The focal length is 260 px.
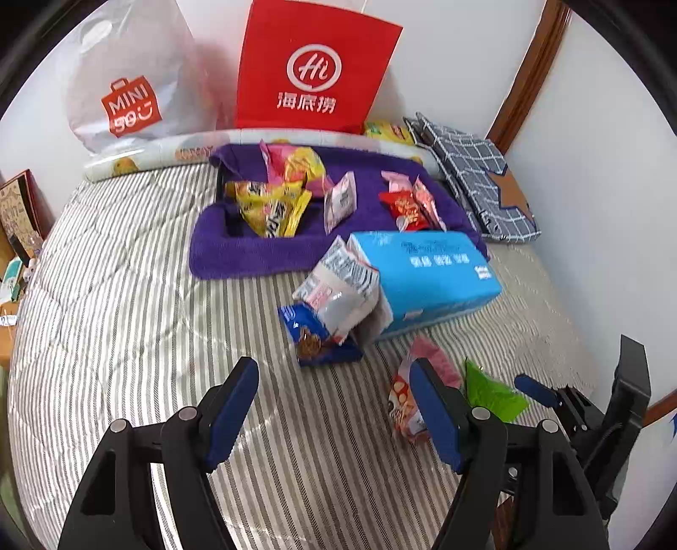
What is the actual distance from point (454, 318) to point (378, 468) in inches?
6.85

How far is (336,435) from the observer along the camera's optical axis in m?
0.176

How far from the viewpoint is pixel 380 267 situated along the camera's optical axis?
7.92 inches

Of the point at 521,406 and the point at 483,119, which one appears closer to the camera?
the point at 521,406

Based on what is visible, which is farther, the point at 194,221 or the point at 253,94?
the point at 253,94

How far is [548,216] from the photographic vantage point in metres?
0.488

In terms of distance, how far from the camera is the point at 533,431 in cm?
6.1

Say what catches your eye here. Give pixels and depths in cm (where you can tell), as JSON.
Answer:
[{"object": "red paper bag", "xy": [313, 72], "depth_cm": 29.0}, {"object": "orange-red packet", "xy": [402, 402]}, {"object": "dark blue snack packet", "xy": [315, 339], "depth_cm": 20.6}, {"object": "white-and-pink packet", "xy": [339, 284], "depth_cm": 20.2}, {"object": "white plastic bag", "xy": [131, 81]}]

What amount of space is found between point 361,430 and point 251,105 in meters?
0.453

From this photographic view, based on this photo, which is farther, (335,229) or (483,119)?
(483,119)

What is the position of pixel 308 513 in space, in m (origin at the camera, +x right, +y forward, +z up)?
(-0.018, 0.136, -0.156)

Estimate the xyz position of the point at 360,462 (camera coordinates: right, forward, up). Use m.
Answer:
(0.020, 0.167, -0.127)

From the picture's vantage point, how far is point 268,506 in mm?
132

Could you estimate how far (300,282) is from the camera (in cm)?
24.8

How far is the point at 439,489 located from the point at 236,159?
44.7 centimetres

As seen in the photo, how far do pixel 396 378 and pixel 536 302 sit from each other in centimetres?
33.3

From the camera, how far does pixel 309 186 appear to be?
28.1 centimetres

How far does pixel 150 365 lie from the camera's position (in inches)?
6.50
